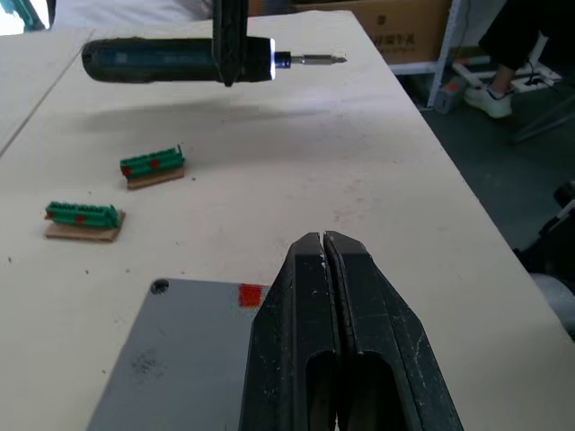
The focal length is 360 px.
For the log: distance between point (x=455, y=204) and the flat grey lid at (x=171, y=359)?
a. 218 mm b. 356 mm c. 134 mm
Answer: a.
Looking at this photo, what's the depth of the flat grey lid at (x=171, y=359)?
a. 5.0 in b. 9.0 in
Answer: a.
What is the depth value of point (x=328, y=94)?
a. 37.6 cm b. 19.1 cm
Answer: a.
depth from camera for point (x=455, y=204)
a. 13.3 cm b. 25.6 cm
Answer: b.
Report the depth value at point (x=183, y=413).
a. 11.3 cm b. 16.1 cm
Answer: a.
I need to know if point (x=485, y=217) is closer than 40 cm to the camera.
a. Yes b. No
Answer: a.
